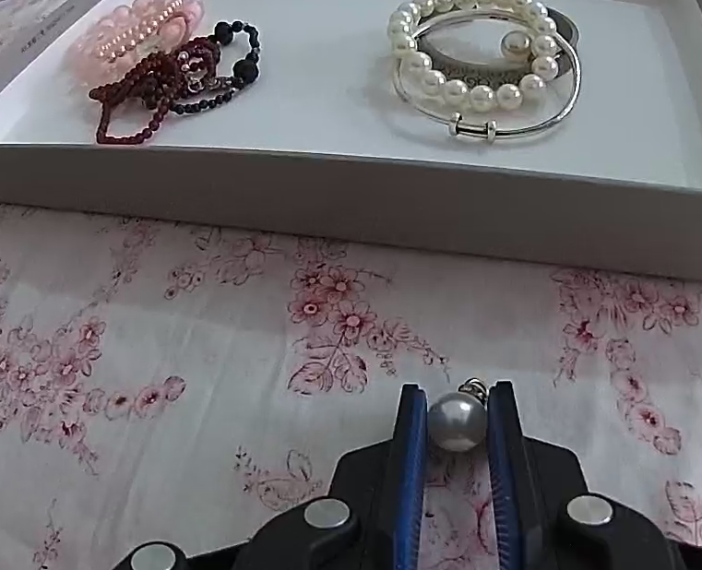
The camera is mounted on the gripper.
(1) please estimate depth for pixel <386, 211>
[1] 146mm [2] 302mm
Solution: [1] 146mm
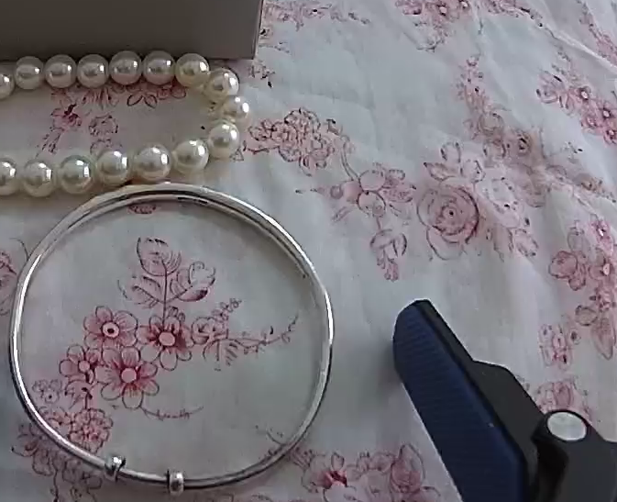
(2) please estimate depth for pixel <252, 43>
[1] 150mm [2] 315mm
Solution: [1] 150mm
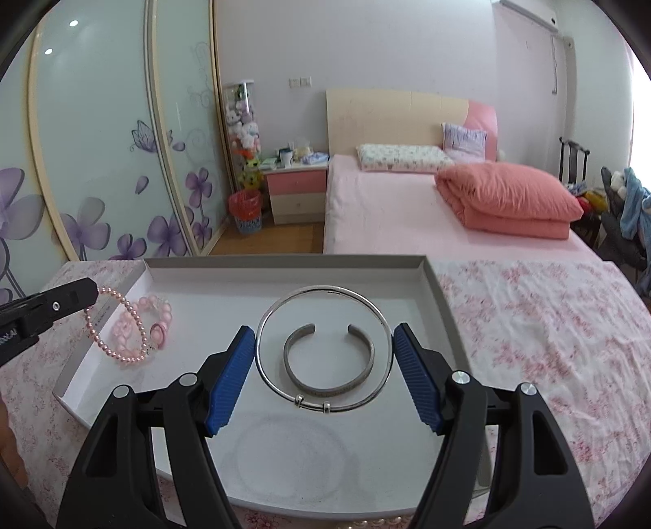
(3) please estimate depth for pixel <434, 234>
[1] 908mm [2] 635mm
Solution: [1] 908mm
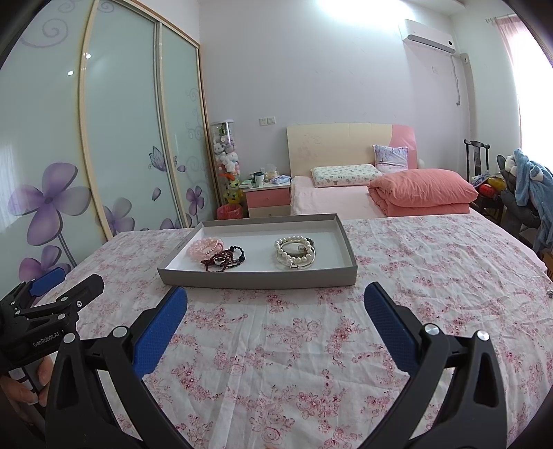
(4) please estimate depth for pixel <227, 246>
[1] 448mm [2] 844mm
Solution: [1] 448mm
